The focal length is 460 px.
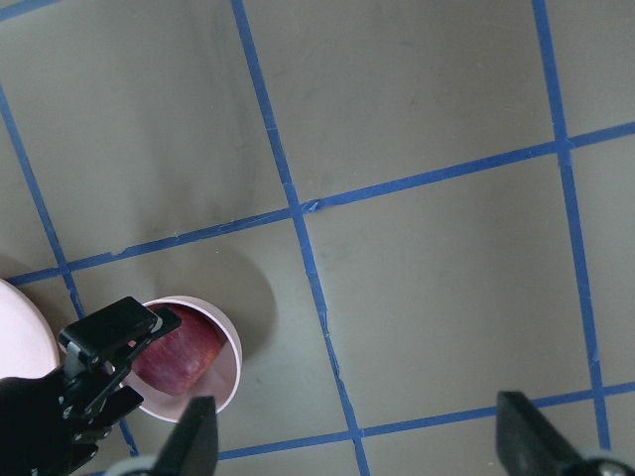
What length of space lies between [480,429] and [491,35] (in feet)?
1.179

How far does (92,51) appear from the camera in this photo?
16.00 inches

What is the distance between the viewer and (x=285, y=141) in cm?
40.7

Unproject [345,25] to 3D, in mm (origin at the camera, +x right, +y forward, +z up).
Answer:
(22, 381, 178)

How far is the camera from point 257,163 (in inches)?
16.27

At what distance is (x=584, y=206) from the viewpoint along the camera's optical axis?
393mm

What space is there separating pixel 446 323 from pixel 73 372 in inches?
12.05

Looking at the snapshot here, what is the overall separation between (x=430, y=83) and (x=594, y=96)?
0.437 ft

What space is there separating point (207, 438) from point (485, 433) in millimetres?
392

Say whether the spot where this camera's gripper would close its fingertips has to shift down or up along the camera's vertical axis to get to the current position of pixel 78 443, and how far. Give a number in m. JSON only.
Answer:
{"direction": "down", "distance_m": 0.080}

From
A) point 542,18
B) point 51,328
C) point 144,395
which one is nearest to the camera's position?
point 542,18

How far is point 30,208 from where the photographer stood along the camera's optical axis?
445mm

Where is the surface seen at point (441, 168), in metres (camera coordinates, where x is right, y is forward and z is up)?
(0.106, 0.398, 0.062)

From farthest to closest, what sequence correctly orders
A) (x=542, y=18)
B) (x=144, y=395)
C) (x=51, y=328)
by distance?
(x=51, y=328), (x=144, y=395), (x=542, y=18)

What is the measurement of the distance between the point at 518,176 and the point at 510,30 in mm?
118

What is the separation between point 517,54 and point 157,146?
1.045 feet

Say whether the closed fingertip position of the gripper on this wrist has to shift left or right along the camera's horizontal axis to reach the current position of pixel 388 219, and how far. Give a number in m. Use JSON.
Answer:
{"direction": "right", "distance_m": 0.050}

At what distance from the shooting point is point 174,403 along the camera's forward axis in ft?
1.398

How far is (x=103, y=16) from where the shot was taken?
399mm

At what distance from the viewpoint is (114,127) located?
0.419 meters

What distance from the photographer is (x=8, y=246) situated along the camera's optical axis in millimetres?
456

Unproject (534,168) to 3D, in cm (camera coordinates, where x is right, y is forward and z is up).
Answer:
(18.3, 39.1, 6.1)

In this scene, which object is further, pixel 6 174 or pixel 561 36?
pixel 6 174

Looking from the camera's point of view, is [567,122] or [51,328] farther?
[51,328]

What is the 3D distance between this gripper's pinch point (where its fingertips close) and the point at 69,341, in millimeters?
208

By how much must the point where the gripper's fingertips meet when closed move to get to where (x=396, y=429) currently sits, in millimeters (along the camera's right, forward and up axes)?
(65, 297, -131)

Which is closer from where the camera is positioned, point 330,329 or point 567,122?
point 567,122
